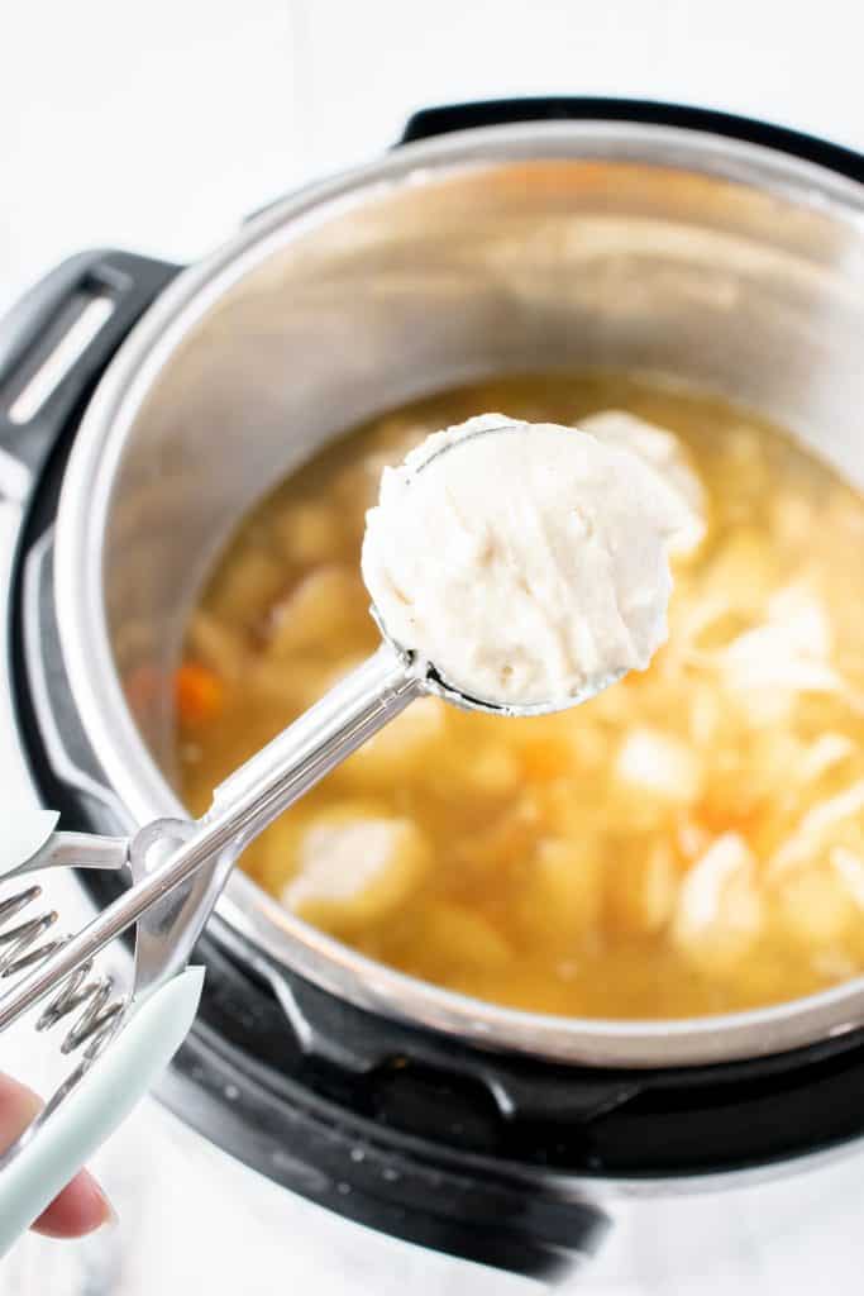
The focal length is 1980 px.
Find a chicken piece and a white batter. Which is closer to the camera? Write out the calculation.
Chicken piece: pixel (356, 868), depth ≈ 44.9 cm
White batter: pixel (524, 557), depth ≈ 34.2 cm
Compare the depths: 34.2 < 44.9
Closer: white batter
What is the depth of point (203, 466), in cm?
50.3
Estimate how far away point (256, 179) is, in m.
0.584
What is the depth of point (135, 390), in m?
0.444
